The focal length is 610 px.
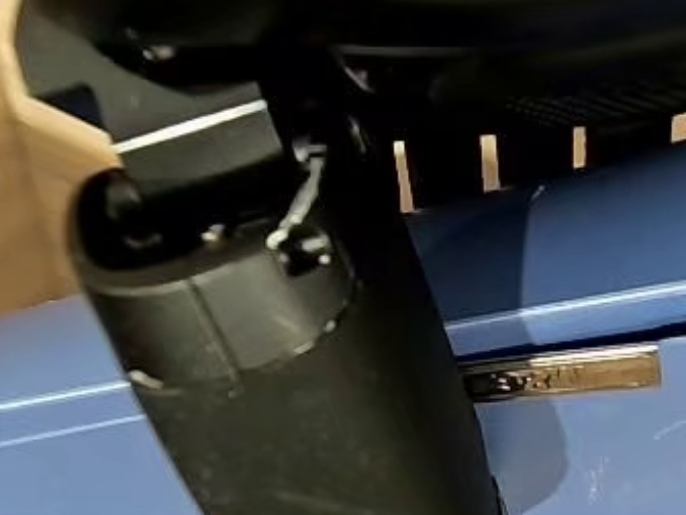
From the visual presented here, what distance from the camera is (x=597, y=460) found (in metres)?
0.103

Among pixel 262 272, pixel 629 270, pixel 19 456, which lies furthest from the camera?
pixel 19 456

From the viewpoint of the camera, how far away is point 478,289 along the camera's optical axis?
91 millimetres

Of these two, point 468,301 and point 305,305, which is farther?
point 468,301

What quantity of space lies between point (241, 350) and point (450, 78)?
3.4cm

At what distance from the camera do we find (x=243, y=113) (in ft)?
0.207

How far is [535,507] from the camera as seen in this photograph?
109mm

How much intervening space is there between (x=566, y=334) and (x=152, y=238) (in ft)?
0.186

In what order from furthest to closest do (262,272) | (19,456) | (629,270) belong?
(19,456) > (629,270) > (262,272)

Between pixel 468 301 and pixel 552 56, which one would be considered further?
pixel 468 301

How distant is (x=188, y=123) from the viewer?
63mm

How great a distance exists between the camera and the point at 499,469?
102 millimetres

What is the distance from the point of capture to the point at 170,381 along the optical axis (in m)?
0.066

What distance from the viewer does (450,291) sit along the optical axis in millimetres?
92

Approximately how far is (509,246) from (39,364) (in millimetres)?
87

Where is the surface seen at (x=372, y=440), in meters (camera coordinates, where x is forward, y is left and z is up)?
(0.068, -0.003, -0.020)

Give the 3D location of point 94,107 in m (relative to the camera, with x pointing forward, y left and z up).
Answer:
(0.067, 0.023, 0.014)

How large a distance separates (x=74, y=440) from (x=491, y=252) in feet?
0.262

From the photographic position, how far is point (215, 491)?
0.074 meters

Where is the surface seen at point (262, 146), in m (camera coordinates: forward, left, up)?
(0.063, 0.007, 0.011)

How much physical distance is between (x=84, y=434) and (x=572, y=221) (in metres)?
0.092

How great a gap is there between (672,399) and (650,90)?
0.174ft

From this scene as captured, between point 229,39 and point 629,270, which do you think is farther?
point 629,270
